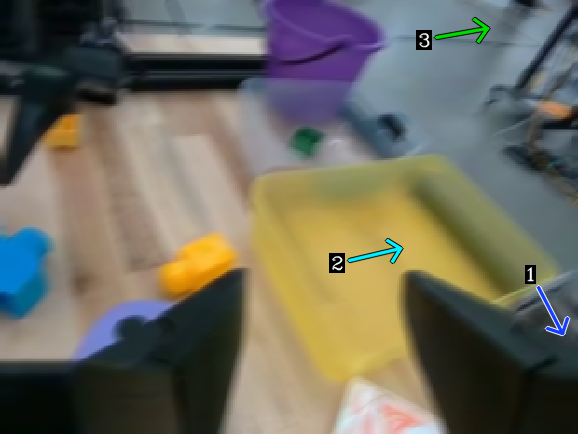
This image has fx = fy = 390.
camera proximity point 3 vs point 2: point 2
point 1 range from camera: 38 cm
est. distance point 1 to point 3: 523 cm
